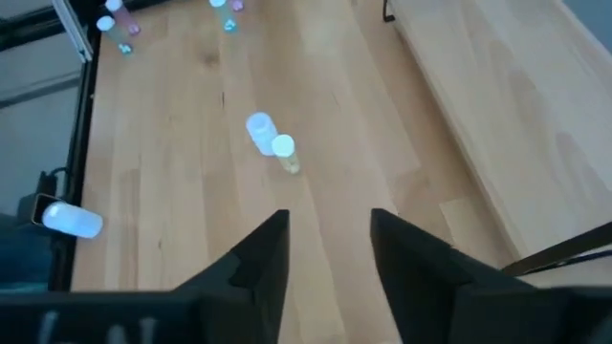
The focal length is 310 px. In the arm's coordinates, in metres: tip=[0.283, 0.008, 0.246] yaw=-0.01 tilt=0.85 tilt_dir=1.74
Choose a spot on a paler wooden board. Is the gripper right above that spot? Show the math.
Paler wooden board: at (514, 62)
Going straight down, the gripper lands at: (361, 293)
Error right in the image ~ 0.205 m
Error up in the image ~ 0.249 m
Image right, in the arm's axes = (cos(yaw), sin(yaw)) = (cos(-0.01), sin(-0.01)) = (1.000, -0.010)
Image up, in the arm's axes = (-sin(yaw), cos(yaw)) = (0.010, 1.000)
Move = error right * image right + error up * image up = 0.205 * (1.000, -0.010) + 0.249 * (0.010, 1.000) = (0.207, 0.247) m
Goal = tip + move = (0.283, 0.008) + (0.207, 0.247) = (0.490, 0.255) m
Length of the move = sqrt(0.207**2 + 0.247**2) = 0.322 m
Lined up (within 0.02 m)? 0.322 >= 0.02, so no
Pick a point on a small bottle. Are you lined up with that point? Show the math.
Small bottle: at (283, 144)
Going straight down, the gripper lands at: (361, 293)
Error right in the image ~ -0.074 m
Error up in the image ~ 0.153 m
Image right, in the arm's axes = (cos(yaw), sin(yaw)) = (cos(-0.01), sin(-0.01)) = (1.000, -0.010)
Image up, in the arm's axes = (-sin(yaw), cos(yaw)) = (0.010, 1.000)
Move = error right * image right + error up * image up = -0.074 * (1.000, -0.010) + 0.153 * (0.010, 1.000) = (-0.072, 0.154) m
Goal = tip + move = (0.283, 0.008) + (-0.072, 0.154) = (0.211, 0.162) m
Length of the move = sqrt((-0.072)**2 + 0.154**2) = 0.170 m
Lined up (within 0.02 m)? 0.170 >= 0.02, so no
